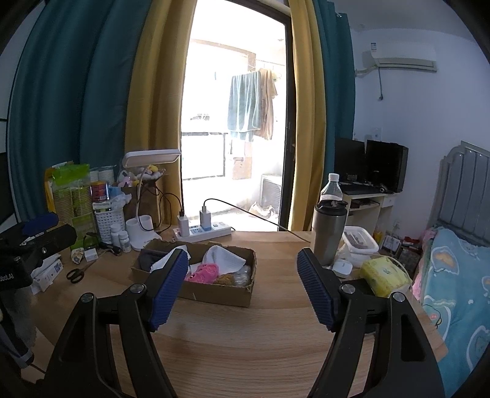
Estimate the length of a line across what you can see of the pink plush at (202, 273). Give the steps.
True size ≈ 5.5 cm
Edge pixels: (191, 273), (219, 273)
Size in the image = 219 - 191 = 28 px
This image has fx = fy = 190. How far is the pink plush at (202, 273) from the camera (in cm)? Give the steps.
Distance = focal length · true size / size in the image = 190 · 5.5 / 28 = 37.3 cm
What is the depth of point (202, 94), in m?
1.653
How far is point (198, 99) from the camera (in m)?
1.661
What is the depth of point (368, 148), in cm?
153.0
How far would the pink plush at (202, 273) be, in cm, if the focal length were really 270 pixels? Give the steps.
Distance = focal length · true size / size in the image = 270 · 5.5 / 28 = 53.0 cm
